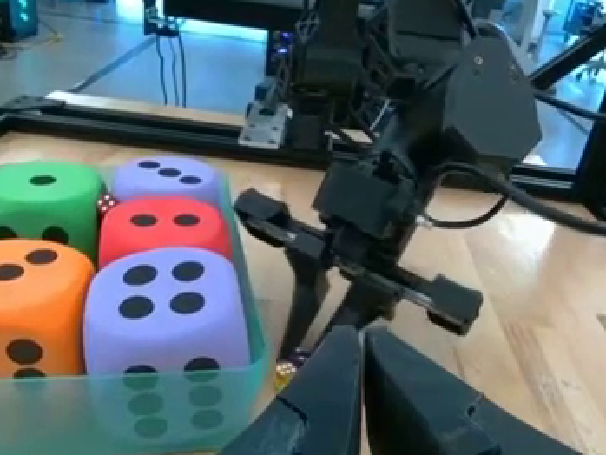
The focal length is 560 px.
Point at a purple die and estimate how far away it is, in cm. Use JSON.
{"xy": [162, 308], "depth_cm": 28.0}
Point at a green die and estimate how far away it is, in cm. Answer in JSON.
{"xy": [39, 195], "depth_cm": 37.9}
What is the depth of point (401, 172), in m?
0.358
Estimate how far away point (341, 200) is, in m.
0.349
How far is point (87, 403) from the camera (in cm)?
27.4
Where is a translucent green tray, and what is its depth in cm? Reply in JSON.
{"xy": [54, 421], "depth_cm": 28.0}
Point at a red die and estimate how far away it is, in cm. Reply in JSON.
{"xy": [151, 223], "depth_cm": 36.3}
